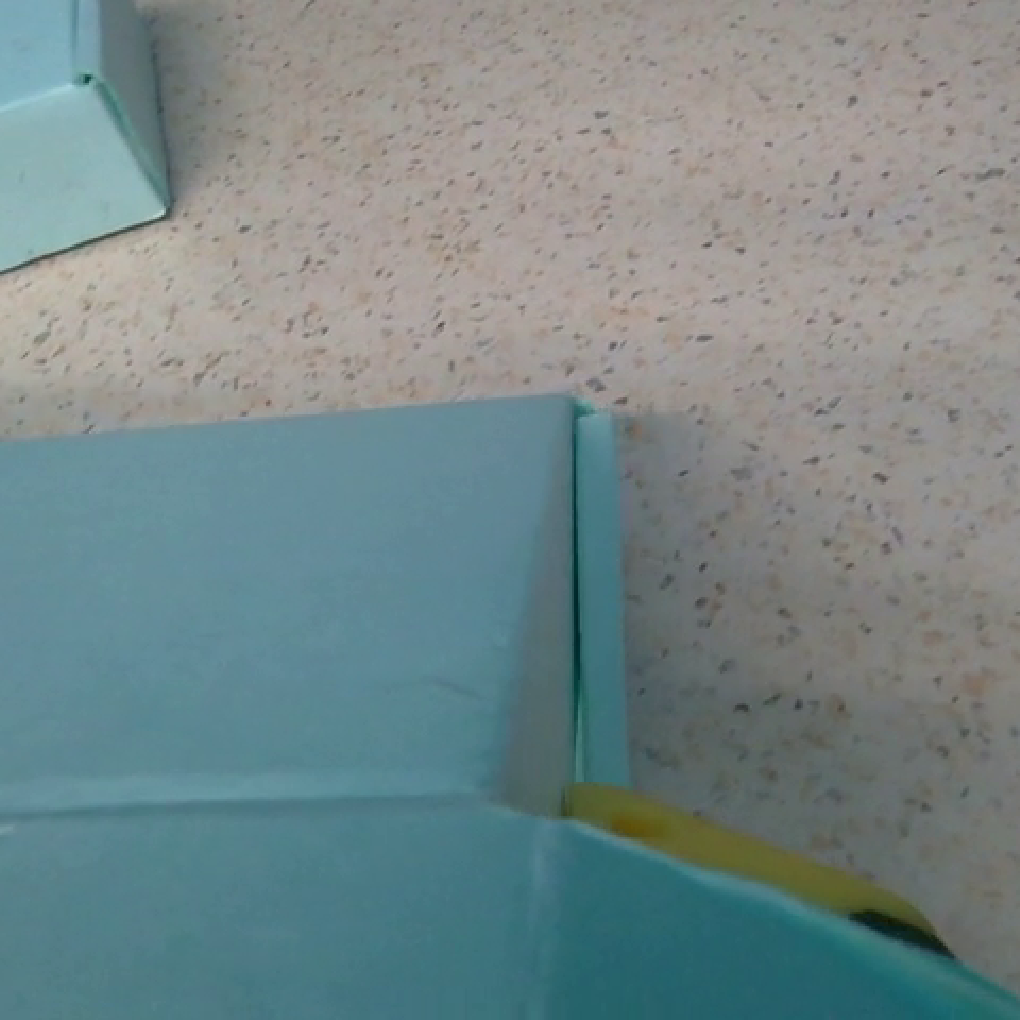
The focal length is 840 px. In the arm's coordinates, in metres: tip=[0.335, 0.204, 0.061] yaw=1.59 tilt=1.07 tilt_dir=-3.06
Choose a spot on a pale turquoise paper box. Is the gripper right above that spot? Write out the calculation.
Pale turquoise paper box: pixel (9, 111)
Going straight down, the gripper lands at: (591, 906)
Error right in the picture ≈ -0.139 m
Error up in the picture ≈ 0.183 m
Picture right, in the arm's axes = (cos(yaw), sin(yaw)) = (cos(1.59), sin(1.59)) = (-0.019, 1.000)
Picture up, in the arm's axes = (-sin(yaw), cos(yaw)) = (-1.000, -0.019)
Move = error right × picture right + error up × picture up = -0.139 × (-0.019, 1.000) + 0.183 × (-1.000, -0.019) = (-0.180, -0.142) m
Goal = tip + move = (0.335, 0.204) + (-0.180, -0.142) = (0.155, 0.062) m
Length of the move = √((-0.180)² + (-0.142)²) = 0.229 m
Lined up (within 0.02 m)? 0.229 ≥ 0.02, so no
